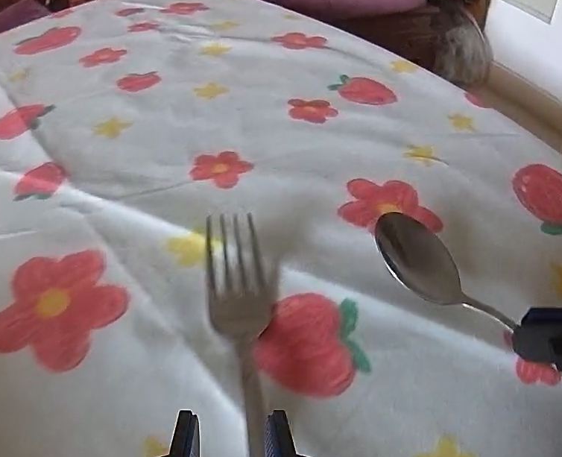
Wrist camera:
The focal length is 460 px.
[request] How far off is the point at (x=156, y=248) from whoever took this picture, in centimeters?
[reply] 22.0 centimeters.
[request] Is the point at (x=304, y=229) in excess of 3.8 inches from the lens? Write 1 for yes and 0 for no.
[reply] 1
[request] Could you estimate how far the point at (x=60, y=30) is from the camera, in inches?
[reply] 18.4 inches.
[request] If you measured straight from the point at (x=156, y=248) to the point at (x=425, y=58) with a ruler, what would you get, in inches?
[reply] 46.3 inches.
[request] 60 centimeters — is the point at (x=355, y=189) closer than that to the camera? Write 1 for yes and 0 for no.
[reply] 1
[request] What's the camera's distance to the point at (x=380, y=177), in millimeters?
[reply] 273 millimeters.
